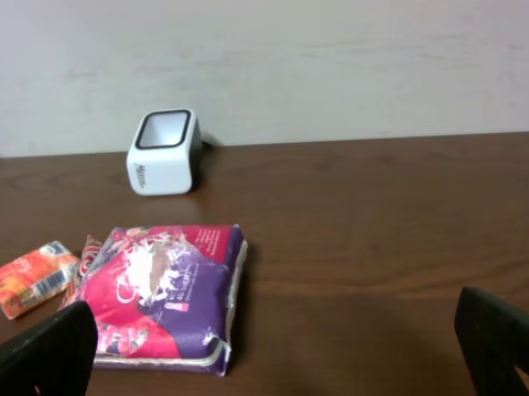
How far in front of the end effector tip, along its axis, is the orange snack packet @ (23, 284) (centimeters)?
18.7 centimeters
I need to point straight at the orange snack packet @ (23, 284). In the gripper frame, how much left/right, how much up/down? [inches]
8.8 inches to the left, 5.3 inches down
